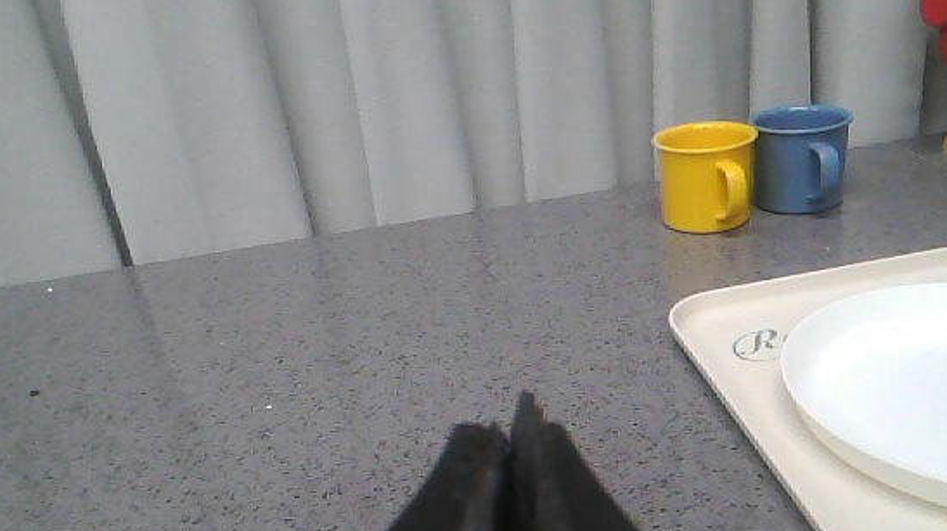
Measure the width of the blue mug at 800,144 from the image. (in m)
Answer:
0.063m
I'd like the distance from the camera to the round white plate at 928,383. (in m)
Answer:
0.421m
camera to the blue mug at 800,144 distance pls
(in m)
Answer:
0.629m
